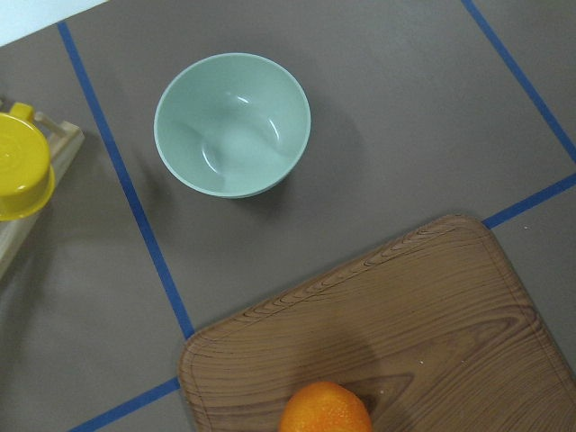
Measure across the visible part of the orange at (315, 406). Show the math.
True size ≈ 6.0 cm
Edge pixels: (284, 406), (364, 406)
Size in the image = 364 − 284 = 80 px
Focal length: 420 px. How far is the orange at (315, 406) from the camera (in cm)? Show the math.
Depth = focal length × true size ÷ size in the image = 420 × 6.0 ÷ 80 = 31.5 cm
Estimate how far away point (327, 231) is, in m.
0.39
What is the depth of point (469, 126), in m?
0.41
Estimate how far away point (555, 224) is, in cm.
38.2
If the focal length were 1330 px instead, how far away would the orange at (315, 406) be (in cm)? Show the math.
Depth = focal length × true size ÷ size in the image = 1330 × 6.0 ÷ 80 = 99.8 cm
